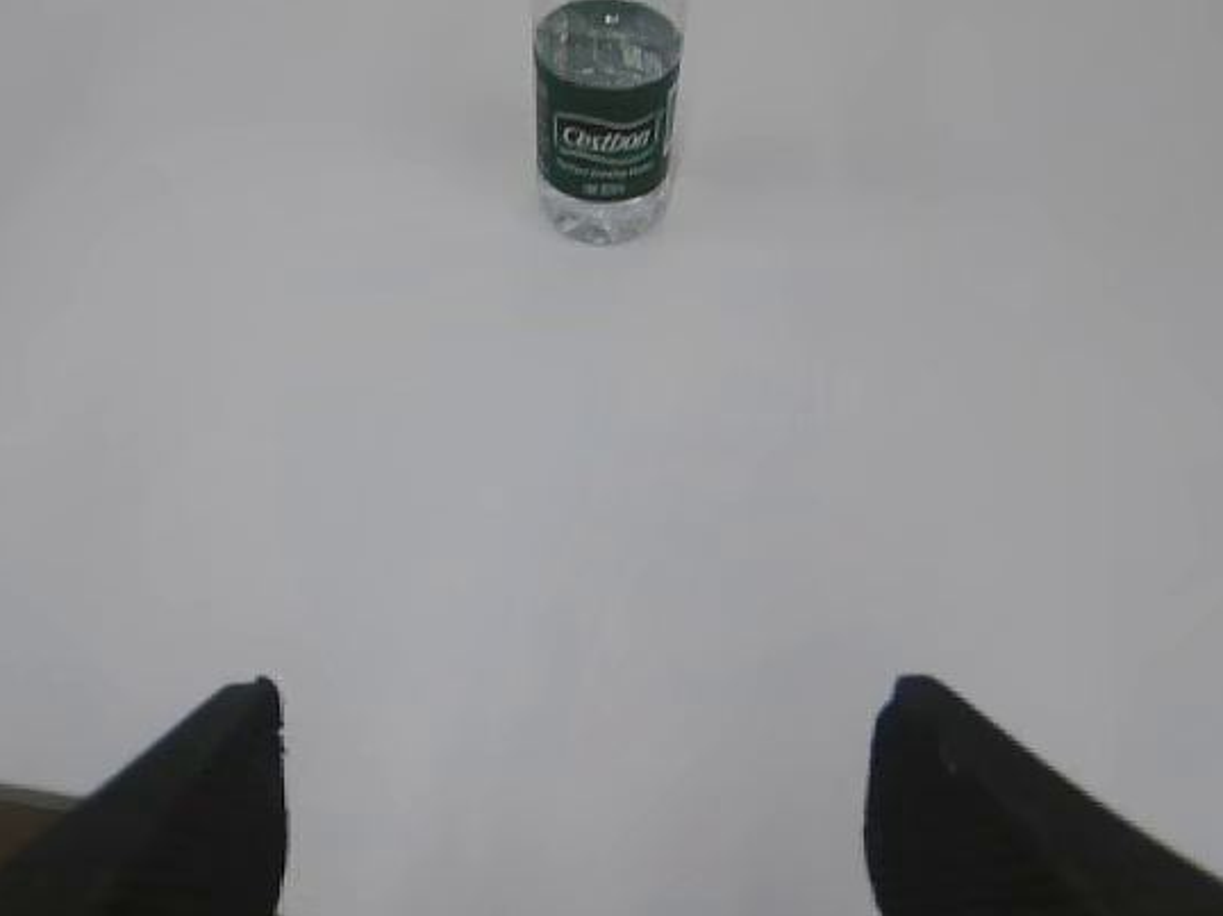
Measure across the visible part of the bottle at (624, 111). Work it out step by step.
Physical span ≈ 5.3 cm
Edges: (535, 111), (676, 111)
Apparent span = 676 - 535 = 141 px
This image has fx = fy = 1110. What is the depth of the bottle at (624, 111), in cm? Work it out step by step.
Depth = focal length · physical span / apparent span = 1110 · 5.3 / 141 = 41.7 cm
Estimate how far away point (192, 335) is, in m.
0.443
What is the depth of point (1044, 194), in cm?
48.8
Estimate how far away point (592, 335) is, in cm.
44.2
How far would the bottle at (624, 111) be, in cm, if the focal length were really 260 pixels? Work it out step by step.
Depth = focal length · physical span / apparent span = 260 · 5.3 / 141 = 9.8 cm
